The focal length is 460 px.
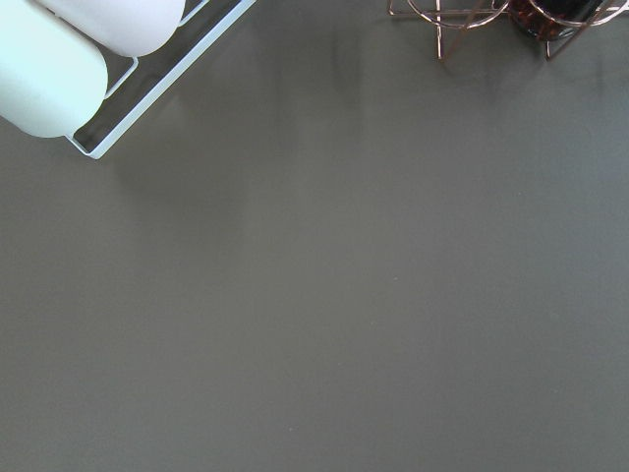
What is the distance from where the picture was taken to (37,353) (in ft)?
1.232

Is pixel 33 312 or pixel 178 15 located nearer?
pixel 178 15

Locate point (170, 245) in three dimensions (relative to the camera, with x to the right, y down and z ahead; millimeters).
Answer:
(-120, 6, 379)

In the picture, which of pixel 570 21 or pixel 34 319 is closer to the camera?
pixel 570 21

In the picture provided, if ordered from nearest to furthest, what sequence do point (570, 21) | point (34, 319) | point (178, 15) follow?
point (178, 15) < point (570, 21) < point (34, 319)

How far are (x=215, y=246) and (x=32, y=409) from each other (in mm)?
200

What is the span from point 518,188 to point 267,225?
0.685ft

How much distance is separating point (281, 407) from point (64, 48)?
294mm

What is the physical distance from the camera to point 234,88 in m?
0.386

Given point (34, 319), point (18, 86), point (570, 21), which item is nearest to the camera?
point (18, 86)

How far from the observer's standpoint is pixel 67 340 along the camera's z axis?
0.376 metres

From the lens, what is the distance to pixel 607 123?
0.378 meters

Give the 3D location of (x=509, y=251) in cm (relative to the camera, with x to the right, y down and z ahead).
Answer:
(15.9, 1.0, 37.3)

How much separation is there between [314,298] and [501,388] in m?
0.167

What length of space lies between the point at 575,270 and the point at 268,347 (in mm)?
257

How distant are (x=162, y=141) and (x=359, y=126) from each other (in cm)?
16.6

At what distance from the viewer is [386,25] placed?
387 millimetres

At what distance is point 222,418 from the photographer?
1.213 feet

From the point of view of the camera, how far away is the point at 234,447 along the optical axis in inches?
14.49

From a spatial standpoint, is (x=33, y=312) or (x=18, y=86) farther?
(x=33, y=312)

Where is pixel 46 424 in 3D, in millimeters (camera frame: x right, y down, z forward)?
(-219, 152, 372)

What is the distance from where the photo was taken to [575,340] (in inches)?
14.48

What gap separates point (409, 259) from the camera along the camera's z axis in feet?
1.229
